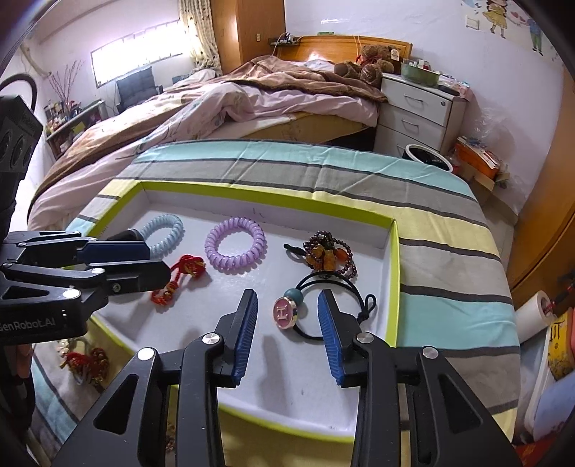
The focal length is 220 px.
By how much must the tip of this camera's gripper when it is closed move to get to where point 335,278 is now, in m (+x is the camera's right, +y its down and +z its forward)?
(0.036, -0.009, 0.031)

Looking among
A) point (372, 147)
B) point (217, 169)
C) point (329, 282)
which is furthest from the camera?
point (372, 147)

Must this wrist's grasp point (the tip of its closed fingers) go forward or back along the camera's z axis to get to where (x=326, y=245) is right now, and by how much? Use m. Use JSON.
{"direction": "forward", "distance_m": 0.025}

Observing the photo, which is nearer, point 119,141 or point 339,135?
point 119,141

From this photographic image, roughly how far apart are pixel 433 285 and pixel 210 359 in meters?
0.168

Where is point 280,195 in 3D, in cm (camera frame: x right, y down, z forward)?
(-0.4, -3.7, 17.9)

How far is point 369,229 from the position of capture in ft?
0.549

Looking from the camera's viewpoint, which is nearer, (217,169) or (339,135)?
(217,169)

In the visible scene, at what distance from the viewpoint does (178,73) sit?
189.0cm

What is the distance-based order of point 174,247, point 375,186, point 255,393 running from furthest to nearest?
1. point 375,186
2. point 174,247
3. point 255,393

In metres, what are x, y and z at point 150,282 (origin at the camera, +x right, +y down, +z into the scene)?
(-0.081, 0.025, 0.113)

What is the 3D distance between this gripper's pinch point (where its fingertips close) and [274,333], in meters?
0.025

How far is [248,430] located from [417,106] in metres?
1.214

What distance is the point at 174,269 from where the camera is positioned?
16.9 centimetres

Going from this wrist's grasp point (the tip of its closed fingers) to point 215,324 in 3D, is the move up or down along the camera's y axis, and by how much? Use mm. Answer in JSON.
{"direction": "down", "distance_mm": 21}

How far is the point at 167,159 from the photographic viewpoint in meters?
0.319

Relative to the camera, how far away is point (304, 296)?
15.2 centimetres

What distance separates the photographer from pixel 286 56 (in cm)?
164.4

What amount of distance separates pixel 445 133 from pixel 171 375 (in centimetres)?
121.6

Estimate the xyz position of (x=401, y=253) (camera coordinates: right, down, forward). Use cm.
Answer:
(10.1, 1.0, 17.3)

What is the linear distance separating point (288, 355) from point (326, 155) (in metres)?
0.248

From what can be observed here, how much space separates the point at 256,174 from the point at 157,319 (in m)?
0.195

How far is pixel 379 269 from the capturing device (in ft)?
0.533

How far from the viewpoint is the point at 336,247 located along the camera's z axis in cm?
17.3

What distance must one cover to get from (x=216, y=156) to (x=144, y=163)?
6.10 inches

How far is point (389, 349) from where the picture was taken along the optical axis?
0.069 meters

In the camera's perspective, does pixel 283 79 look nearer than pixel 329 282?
No
